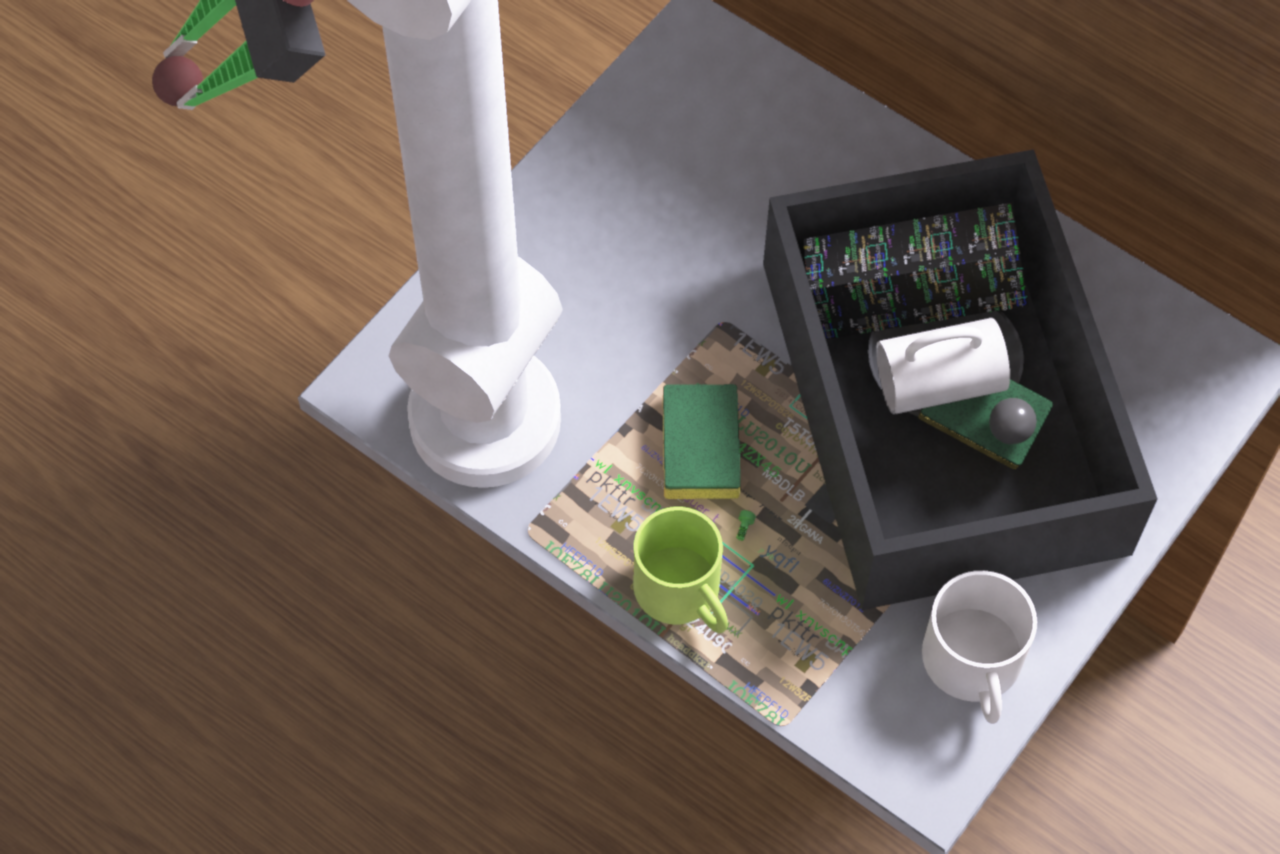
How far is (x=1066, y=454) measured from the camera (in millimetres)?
2295

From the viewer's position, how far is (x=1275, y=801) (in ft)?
9.903

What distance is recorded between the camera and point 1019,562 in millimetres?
2204

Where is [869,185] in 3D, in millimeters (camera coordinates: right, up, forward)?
(217, 229, 2295)

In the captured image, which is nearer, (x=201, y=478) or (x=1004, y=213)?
(x=1004, y=213)

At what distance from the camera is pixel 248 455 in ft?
10.605

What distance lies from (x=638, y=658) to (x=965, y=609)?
0.938 metres

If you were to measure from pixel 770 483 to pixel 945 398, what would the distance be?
0.635 ft

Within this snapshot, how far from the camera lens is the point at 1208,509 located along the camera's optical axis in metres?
2.814

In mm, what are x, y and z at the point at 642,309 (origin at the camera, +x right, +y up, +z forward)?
(2, 115, 2372)

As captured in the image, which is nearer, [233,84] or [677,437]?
[233,84]

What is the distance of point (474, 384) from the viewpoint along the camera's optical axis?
2103mm

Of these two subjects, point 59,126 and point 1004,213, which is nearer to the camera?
point 1004,213

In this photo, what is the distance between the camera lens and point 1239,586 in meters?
3.154

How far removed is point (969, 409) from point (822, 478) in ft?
0.505

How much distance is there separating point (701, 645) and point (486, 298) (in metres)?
0.396

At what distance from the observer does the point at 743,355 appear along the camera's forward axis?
234.6cm
